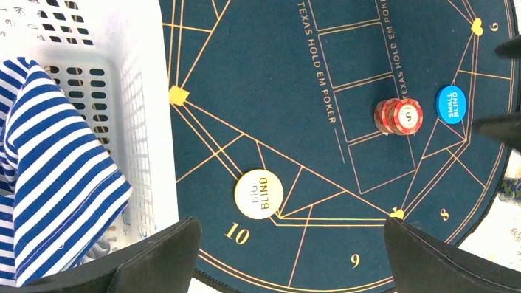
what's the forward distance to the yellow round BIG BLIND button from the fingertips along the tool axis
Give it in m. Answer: Approximately 0.116 m.
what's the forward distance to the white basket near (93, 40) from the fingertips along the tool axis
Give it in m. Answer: Approximately 0.158 m.
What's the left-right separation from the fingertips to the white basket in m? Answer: Left by 0.157 m.
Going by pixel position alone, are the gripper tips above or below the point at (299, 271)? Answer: Above.
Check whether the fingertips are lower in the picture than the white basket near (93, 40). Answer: Yes.
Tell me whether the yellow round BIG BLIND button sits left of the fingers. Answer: Yes.
